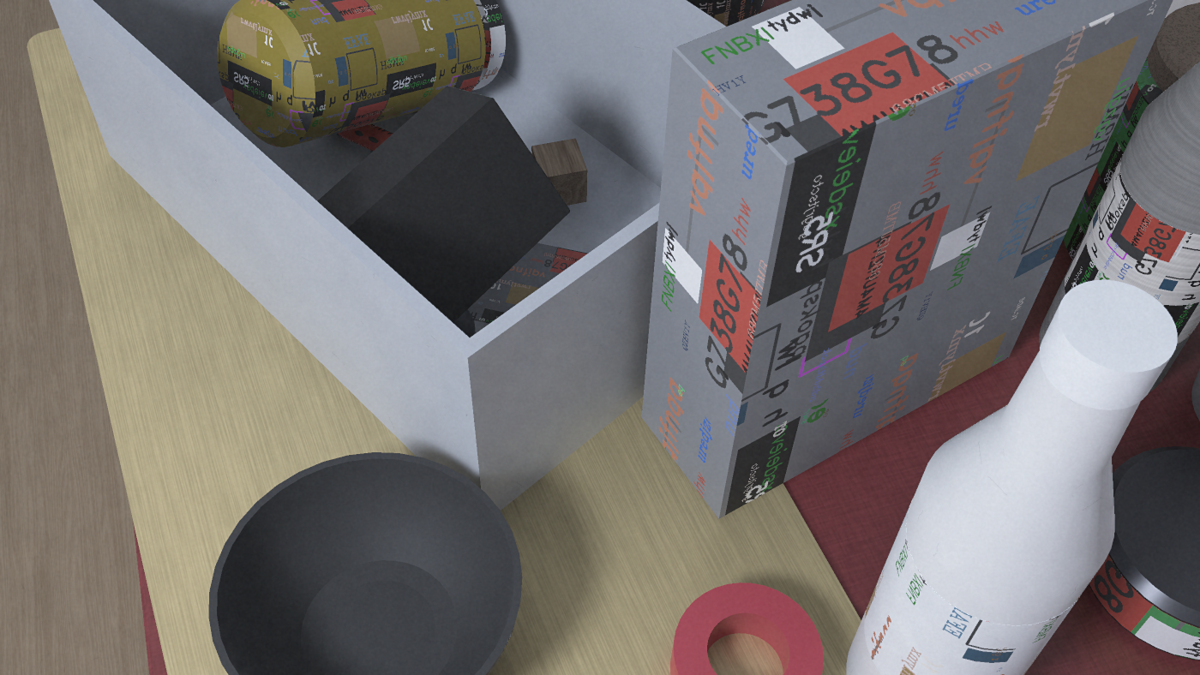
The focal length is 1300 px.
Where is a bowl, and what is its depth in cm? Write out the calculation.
Position in the image: (367, 574)
Edge pixels: (216, 563), (519, 563)
Size in the image = 519 − 216 = 303 px
Actual size ≈ 11.5 cm
Distance from the camera = focal length × actual size ÷ size in the image = 1300 × 11.5 ÷ 303 = 49.3 cm
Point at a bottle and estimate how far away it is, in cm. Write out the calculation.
Position in the image: (1018, 501)
Edge pixels: (932, 455), (1114, 532)
Size in the image = √((1114 − 932)² + (532 − 455)²) = 198 px
Actual size ≈ 5.7 cm
Distance from the camera = focal length × actual size ÷ size in the image = 1300 × 5.7 ÷ 198 = 37.4 cm
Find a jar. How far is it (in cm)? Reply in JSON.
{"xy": [351, 61], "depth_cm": 60.2}
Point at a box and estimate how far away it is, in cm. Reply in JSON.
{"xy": [864, 214], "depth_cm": 43.6}
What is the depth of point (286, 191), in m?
0.507
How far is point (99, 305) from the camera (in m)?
0.623
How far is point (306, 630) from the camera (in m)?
0.520
